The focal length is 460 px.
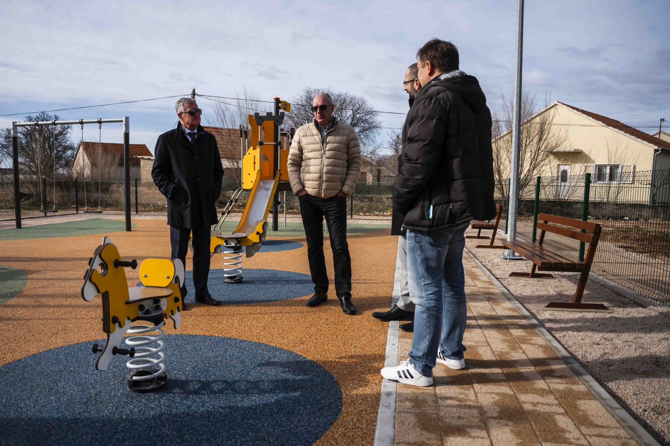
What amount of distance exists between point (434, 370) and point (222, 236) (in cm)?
395

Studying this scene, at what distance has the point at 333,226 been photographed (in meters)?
4.62

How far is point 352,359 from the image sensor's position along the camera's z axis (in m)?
3.37

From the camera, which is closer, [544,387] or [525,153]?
[544,387]

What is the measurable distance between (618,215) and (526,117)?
1256cm

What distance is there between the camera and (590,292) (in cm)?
572

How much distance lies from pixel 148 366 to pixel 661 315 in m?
4.72

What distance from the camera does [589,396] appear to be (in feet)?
8.93

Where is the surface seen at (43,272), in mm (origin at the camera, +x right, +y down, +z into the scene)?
(-4187, 710, 6664)

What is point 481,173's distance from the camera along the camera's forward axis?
2.63 metres

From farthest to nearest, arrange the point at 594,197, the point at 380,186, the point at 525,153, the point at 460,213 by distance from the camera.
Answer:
the point at 380,186, the point at 525,153, the point at 594,197, the point at 460,213

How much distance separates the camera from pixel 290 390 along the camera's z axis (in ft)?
9.34

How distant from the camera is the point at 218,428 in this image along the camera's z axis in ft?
7.82

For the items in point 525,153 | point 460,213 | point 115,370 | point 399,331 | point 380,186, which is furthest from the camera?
point 380,186

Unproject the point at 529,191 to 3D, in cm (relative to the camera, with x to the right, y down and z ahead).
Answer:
(724, -118, 1733)

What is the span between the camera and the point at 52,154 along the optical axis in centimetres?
2747

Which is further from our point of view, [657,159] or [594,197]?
[657,159]

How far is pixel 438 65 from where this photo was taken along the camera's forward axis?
8.94ft

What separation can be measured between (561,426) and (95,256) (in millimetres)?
2510

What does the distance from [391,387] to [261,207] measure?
19.0 ft

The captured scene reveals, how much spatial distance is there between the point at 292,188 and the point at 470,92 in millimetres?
2423

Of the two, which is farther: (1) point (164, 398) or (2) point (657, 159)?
(2) point (657, 159)

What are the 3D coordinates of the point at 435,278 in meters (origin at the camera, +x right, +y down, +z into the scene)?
(0.59, 0.33, 2.73)
